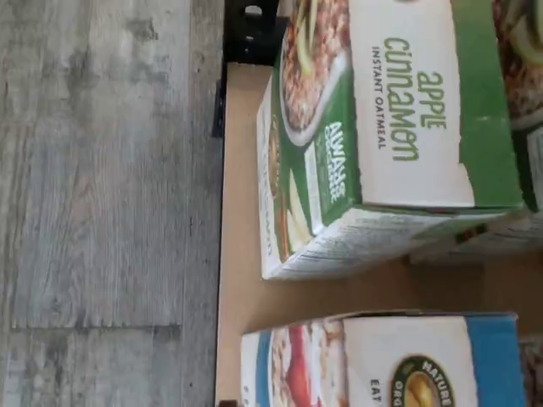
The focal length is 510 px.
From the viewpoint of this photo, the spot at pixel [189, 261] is 439 mm away.
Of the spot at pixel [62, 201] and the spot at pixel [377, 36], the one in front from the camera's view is the spot at pixel [377, 36].
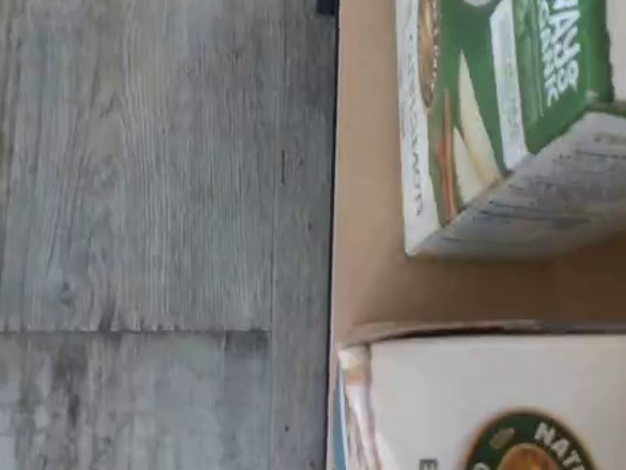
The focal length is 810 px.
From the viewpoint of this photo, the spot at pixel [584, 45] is 139 mm away.
